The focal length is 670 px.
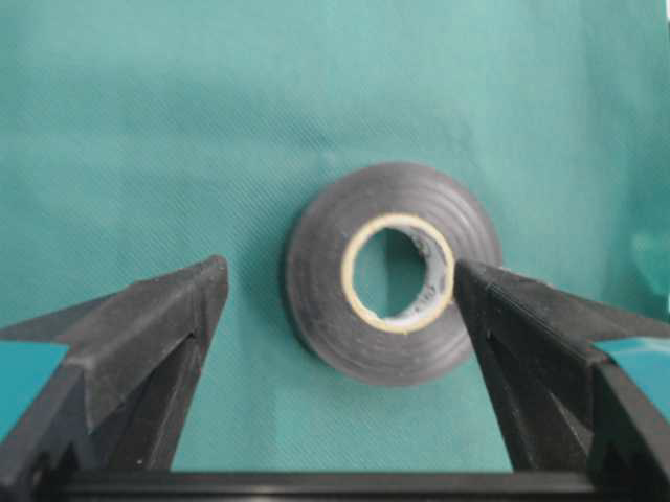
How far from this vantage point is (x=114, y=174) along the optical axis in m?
0.204

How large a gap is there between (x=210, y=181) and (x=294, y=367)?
2.57 inches

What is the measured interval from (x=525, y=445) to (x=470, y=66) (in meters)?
0.149

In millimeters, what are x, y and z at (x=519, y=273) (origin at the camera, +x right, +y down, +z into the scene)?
(69, 10, 236)

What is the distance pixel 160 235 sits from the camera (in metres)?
0.206

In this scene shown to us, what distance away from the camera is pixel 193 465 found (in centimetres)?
20.5

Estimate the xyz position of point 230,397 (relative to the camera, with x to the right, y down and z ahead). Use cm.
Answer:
(-2.9, 4.8, 20.9)

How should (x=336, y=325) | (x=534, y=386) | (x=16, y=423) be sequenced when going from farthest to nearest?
(x=336, y=325), (x=534, y=386), (x=16, y=423)

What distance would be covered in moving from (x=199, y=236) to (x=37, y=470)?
12.6 centimetres

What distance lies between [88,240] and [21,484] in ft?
0.406

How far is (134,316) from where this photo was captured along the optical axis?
0.383 ft

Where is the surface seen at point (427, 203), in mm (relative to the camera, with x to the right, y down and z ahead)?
(32, -13, 208)

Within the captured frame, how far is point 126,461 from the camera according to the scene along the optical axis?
124mm

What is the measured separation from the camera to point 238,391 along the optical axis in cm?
21.0

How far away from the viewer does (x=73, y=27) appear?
0.668 feet

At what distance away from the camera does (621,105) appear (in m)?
0.250

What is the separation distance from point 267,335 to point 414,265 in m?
0.054

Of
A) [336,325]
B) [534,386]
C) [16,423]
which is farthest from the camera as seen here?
[336,325]

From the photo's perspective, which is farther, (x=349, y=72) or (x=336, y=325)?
(x=349, y=72)

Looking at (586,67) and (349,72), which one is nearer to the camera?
(349,72)

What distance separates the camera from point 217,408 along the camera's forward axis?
0.208m

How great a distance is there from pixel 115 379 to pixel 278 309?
0.110 meters

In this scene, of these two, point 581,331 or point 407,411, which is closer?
point 581,331
